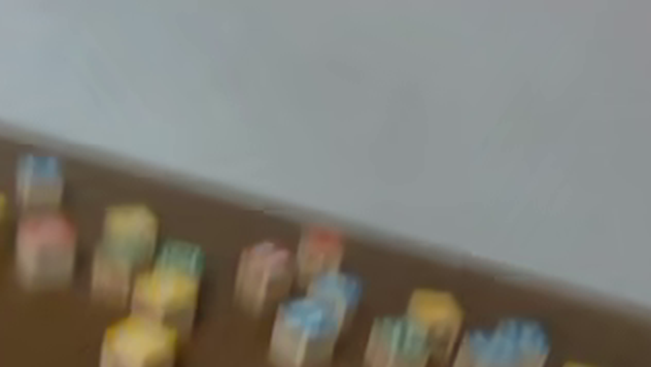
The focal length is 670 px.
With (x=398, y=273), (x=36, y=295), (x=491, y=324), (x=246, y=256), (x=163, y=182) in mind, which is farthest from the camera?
(x=163, y=182)

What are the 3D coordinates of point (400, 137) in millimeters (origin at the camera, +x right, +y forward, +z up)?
(67, 603, 40)

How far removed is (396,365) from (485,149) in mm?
246

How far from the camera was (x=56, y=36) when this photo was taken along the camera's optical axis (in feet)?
2.107

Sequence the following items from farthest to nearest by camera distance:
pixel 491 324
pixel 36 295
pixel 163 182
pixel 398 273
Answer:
pixel 163 182 > pixel 398 273 > pixel 491 324 > pixel 36 295

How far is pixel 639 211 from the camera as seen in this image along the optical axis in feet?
1.899

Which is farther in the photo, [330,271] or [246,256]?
[330,271]

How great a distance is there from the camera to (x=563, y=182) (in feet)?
1.920

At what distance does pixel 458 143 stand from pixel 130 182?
0.982ft

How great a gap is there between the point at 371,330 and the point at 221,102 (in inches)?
11.38

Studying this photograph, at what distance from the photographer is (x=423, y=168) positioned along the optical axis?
608 millimetres

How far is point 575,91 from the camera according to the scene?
0.561 metres

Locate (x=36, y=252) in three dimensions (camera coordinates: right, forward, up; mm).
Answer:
(-191, 437, -46)

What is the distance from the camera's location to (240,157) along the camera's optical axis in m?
0.642

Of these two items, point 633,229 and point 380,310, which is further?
point 633,229

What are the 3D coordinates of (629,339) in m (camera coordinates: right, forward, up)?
(0.259, 0.558, -0.132)

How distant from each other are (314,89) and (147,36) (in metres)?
0.162

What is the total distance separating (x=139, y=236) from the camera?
18.55 inches

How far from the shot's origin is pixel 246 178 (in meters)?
0.647

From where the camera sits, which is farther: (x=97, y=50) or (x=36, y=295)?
(x=97, y=50)

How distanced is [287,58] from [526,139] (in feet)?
0.720

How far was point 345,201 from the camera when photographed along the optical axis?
63.3 centimetres
